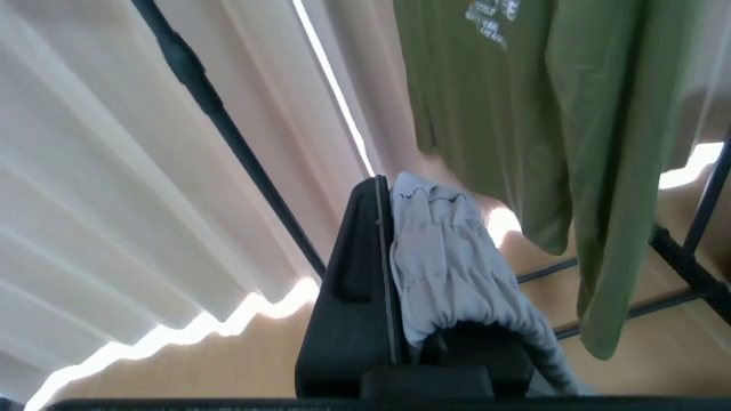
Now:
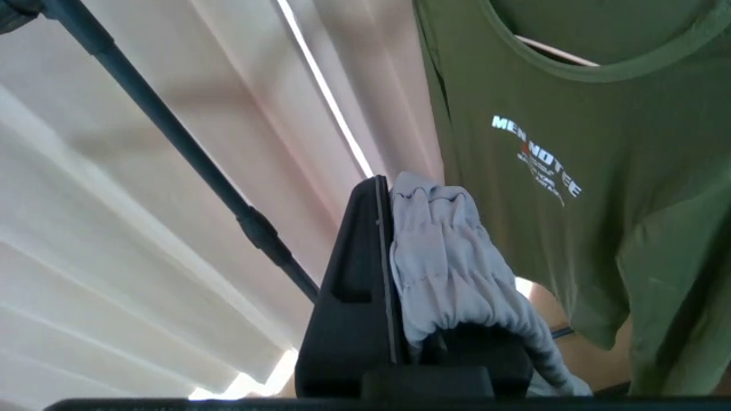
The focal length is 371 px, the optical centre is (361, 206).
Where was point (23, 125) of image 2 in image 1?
out of view
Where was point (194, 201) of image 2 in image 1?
[139, 80]
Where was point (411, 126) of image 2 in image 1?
[374, 19]
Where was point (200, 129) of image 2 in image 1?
out of view
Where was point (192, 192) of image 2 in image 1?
[136, 67]
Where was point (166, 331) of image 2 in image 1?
[116, 250]
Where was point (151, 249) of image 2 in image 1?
[95, 139]
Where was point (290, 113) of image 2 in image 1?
out of view
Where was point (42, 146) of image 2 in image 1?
out of view
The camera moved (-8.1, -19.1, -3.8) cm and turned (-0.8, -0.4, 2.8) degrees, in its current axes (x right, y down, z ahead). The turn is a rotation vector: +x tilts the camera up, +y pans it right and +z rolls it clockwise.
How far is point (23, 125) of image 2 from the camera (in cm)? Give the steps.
Same point in image 1: out of view, so can't triangulate
Depth by eye ≈ 49.7 cm
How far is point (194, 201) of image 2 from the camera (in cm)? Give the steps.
Same point in image 1: (139, 80)
Lens distortion: small
With the camera's turn undone = (139, 80) rotated by (0.8, 0.4, -2.8) degrees = (135, 86)
Disparity in y = 86 - 201 = -115 px
Pixels from centre = 86 - 206 = -120 px
Depth = (focal length · move down - pixels from centre · move ahead) / disparity = (371 · (-19.1) - (-120) · (-3.8)) / (-115) = (-7086.1 - 456) / (-115) = -7542.1 / (-115) = 65.6 cm
